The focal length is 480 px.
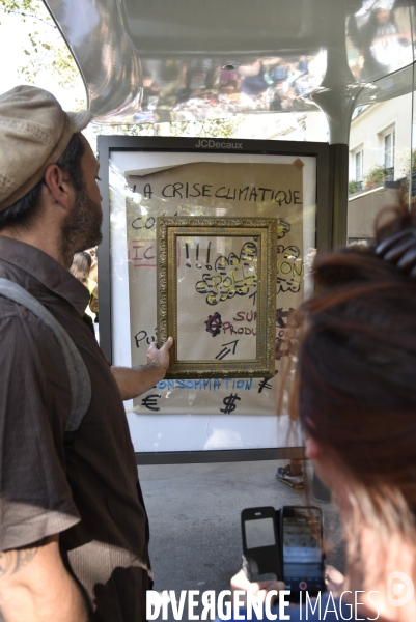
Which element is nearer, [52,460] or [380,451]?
[380,451]

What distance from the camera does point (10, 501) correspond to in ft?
3.18

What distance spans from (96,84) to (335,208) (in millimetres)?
2009

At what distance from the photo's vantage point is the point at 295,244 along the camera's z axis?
2.76m

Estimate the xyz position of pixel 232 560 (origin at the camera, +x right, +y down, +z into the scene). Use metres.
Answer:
(0.16, 1.58, 3.05)

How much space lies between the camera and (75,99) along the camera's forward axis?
8.27 metres

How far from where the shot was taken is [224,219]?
2.61m

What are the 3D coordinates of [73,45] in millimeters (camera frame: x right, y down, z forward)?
(-840, -1658, 2998)

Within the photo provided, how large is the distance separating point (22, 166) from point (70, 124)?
0.25 metres

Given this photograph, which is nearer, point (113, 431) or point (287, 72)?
point (113, 431)

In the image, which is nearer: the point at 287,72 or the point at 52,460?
the point at 52,460

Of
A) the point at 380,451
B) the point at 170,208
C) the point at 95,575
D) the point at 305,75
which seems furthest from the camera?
the point at 305,75

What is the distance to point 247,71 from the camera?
332cm

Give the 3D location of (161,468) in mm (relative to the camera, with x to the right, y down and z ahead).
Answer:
(-452, 1522, 4660)

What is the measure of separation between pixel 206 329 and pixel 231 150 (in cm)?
99

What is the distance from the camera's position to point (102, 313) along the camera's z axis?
2.69m

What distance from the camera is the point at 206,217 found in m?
2.61

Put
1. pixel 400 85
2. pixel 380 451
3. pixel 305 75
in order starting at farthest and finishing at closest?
1. pixel 400 85
2. pixel 305 75
3. pixel 380 451

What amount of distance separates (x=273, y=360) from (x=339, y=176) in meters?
1.15

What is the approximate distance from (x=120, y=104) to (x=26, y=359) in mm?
3348

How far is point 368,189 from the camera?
3887 mm

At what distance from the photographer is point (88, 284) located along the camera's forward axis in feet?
14.6

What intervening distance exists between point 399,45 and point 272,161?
3.70 ft
